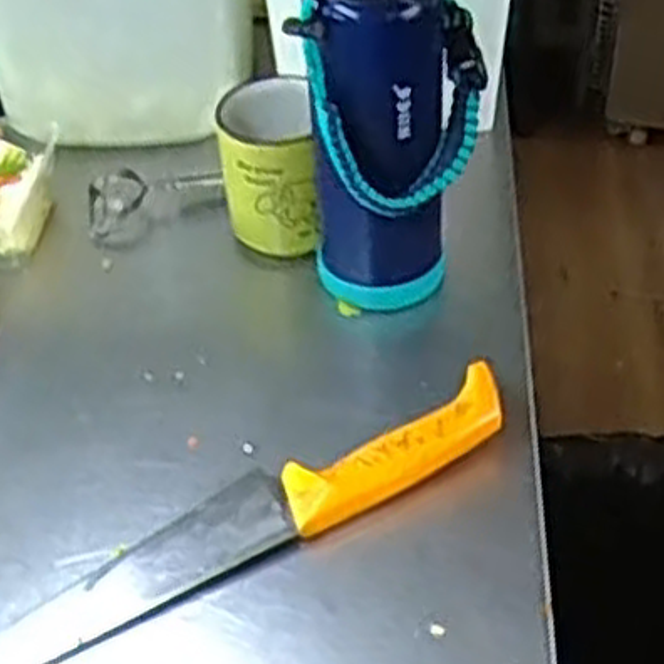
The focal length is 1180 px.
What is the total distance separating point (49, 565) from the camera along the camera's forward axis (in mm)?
625

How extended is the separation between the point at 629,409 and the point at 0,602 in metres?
1.42

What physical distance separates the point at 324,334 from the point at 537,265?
3.675ft

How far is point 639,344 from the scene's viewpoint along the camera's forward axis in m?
1.85

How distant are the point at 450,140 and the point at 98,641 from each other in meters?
0.34

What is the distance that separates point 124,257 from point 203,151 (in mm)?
96

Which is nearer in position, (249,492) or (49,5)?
(249,492)

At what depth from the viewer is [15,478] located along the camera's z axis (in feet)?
2.19

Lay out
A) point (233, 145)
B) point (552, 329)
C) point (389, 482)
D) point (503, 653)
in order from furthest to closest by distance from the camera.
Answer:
point (552, 329), point (233, 145), point (389, 482), point (503, 653)

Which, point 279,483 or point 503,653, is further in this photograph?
point 279,483

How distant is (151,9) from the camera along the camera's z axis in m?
0.81

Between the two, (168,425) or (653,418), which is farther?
(653,418)

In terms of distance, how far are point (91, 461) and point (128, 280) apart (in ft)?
0.54

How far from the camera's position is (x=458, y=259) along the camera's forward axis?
798 mm

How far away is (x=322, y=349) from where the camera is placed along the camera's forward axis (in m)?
0.75

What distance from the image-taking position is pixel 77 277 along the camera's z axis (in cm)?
81.0

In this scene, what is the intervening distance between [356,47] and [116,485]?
275 millimetres

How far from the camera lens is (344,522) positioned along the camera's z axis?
0.62m

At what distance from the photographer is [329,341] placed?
2.468 feet

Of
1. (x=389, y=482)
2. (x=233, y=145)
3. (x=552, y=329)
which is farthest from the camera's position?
(x=552, y=329)

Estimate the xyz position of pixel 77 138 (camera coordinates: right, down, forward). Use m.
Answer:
(-0.200, -0.152, 0.924)

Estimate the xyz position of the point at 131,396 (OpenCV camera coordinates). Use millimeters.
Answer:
(-121, 39, 713)

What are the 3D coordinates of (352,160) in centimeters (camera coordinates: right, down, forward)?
(1.2, -9.8, 66.9)
